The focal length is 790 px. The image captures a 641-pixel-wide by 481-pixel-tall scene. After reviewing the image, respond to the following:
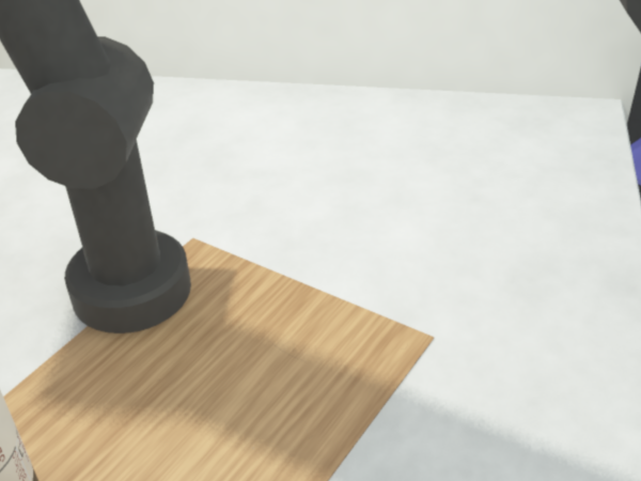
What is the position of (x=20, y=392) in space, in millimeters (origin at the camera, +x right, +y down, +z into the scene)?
(-219, 111, 563)

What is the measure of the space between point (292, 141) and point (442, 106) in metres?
0.174

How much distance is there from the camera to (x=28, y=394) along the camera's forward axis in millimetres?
561

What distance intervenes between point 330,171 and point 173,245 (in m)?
0.206

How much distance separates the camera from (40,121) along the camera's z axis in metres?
0.497

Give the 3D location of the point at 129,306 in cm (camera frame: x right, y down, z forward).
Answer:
(-14.4, 5.0, 58.7)

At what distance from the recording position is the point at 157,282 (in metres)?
0.601

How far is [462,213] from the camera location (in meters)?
0.720

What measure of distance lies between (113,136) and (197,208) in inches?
9.48

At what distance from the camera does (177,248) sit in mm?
634

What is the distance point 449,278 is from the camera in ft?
2.138

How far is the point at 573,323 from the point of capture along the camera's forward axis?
1.995 feet

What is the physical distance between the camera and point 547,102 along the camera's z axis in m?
0.870

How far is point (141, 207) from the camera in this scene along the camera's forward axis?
57.5cm

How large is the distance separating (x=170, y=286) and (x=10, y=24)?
0.741ft

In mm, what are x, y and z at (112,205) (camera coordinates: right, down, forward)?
(-148, -25, 555)
